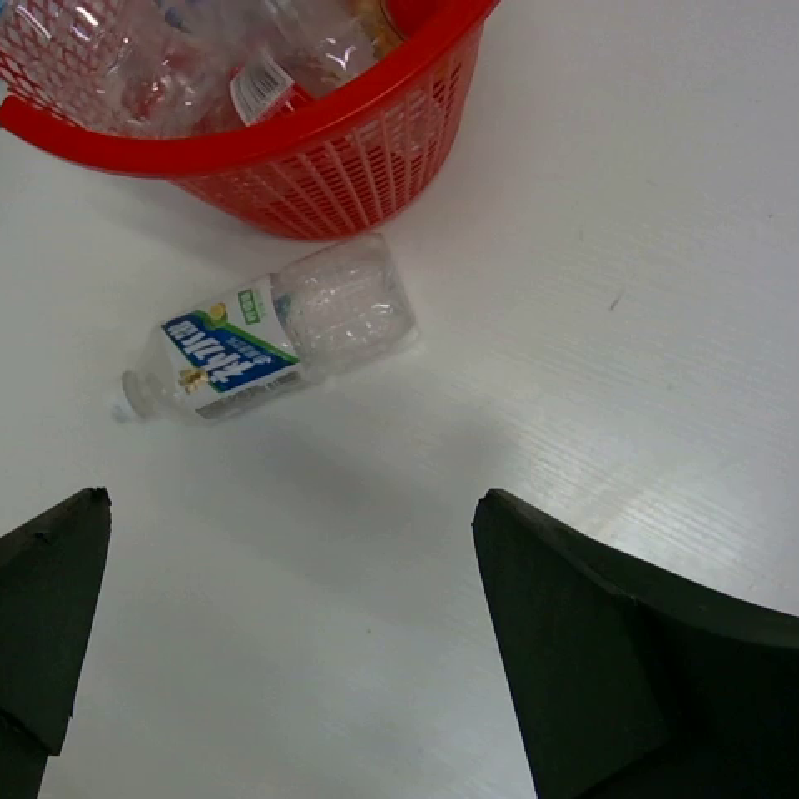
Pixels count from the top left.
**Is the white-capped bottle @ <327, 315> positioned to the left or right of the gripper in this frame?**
right

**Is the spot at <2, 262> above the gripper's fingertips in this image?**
yes

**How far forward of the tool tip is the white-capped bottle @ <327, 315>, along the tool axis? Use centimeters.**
19.3 centimetres

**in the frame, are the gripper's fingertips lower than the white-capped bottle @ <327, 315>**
yes

